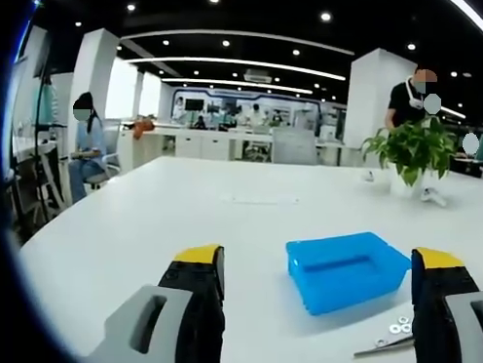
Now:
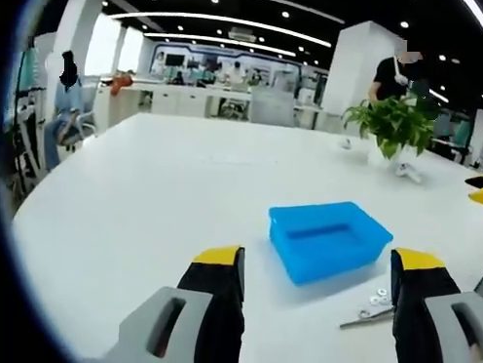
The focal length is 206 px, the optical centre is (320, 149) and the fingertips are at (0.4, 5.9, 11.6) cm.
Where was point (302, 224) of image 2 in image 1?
[320, 257]
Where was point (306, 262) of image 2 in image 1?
[323, 294]
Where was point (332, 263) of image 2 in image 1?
[348, 294]
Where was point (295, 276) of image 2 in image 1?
[312, 307]
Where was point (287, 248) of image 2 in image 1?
[305, 281]
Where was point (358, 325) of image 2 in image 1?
[375, 354]
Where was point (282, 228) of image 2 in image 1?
[300, 262]
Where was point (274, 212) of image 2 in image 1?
[291, 246]
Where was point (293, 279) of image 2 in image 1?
[310, 310]
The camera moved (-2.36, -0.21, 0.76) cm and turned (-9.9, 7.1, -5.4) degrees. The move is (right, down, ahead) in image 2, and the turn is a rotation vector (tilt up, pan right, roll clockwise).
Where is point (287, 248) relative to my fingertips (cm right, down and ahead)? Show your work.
Match in image 1: (305, 281)
Lens distortion: too large to triangulate
Estimated depth ~ 23.3 cm
Right of the camera ~ -4.1 cm
Down from the camera ~ 12.2 cm
Offset = (right, down, depth) - fingertips = (-4.1, 12.2, 23.3) - (0.4, 5.9, 11.6) = (-4.5, 6.3, 11.7) cm
Would the fingertips close on that exact spot? no
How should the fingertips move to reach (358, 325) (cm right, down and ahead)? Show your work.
Match in image 1: (375, 354)
Lens distortion: too large to triangulate
Estimated depth ~ 17.7 cm
Right of the camera ~ 4.5 cm
Down from the camera ~ 21.0 cm
Offset = (right, down, depth) - fingertips = (4.5, 21.0, 17.7) - (0.4, 5.9, 11.6) = (4.1, 15.1, 6.1) cm
Would the fingertips close on that exact spot? no
